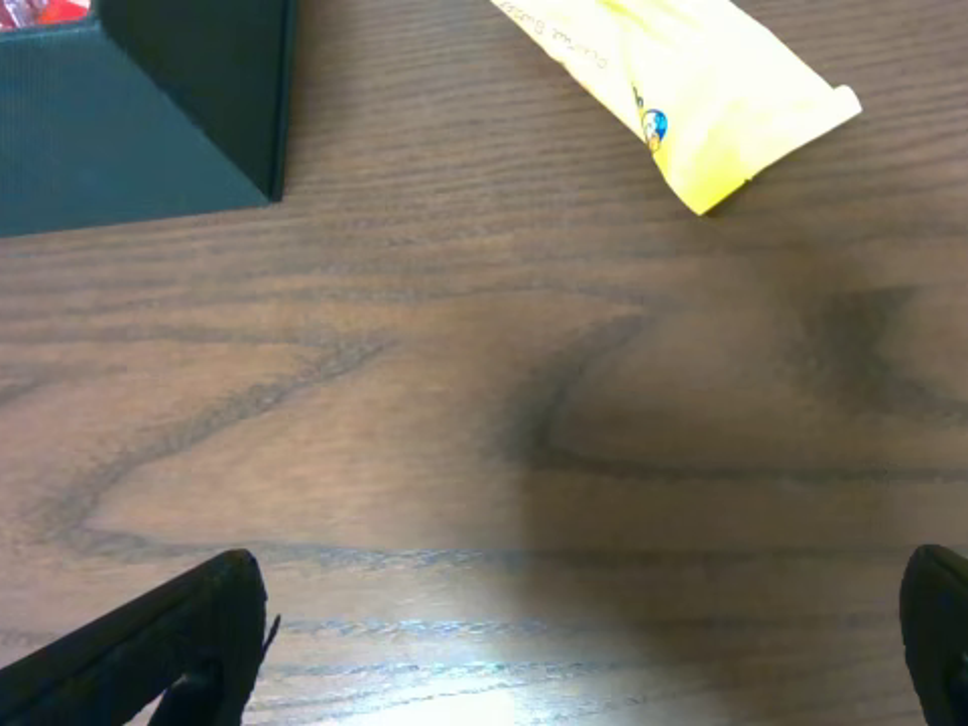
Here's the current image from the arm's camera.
To line up with the yellow packet, the gripper must shift right.
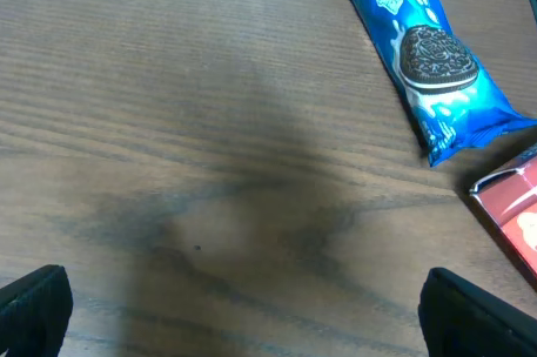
To line up with the blue packet, the gripper must shift right.
